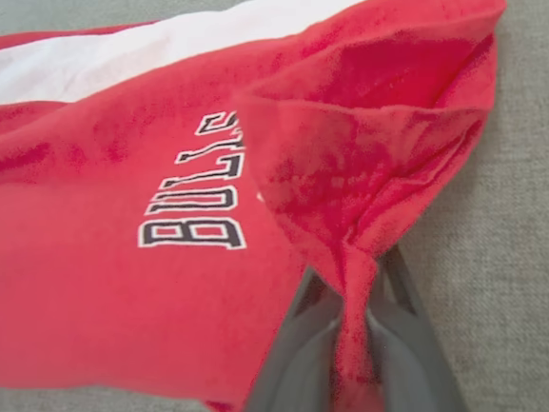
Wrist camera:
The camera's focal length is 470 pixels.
Tell me the distance from the viewpoint to the spot at column 210, row 220. Round it.
Approximately 0.13 m.
Tell me the distance from the viewpoint to the spot at column 499, row 98. Round it.
Approximately 0.14 m.
Tell me the distance from the viewpoint to the spot at column 41, row 107. Round it.
Approximately 0.20 m.
Tell me the distance from the viewpoint to the spot at column 77, row 183. Round it.
Approximately 0.17 m.
